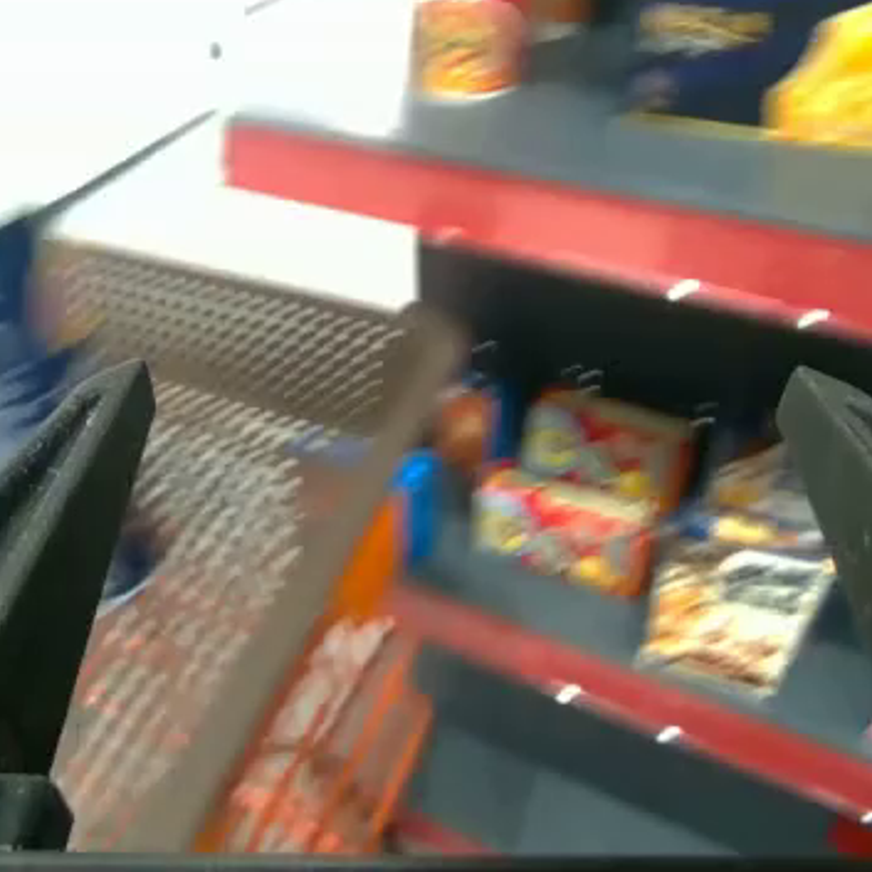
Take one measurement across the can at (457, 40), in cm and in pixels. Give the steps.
Physical size ≈ 6.8 cm
Edge pixels: (416, 40), (524, 40)
Size in the image = 524 − 416 = 108 px
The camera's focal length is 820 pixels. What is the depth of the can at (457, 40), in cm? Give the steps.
Depth = focal length × physical size ÷ size in the image = 820 × 6.8 ÷ 108 = 51.6 cm
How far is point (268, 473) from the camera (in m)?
0.483
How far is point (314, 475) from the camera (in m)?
0.475
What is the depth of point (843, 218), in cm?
41.1
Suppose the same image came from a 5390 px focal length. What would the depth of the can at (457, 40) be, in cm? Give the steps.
Depth = focal length × physical size ÷ size in the image = 5390 × 6.8 ÷ 108 = 339.4 cm
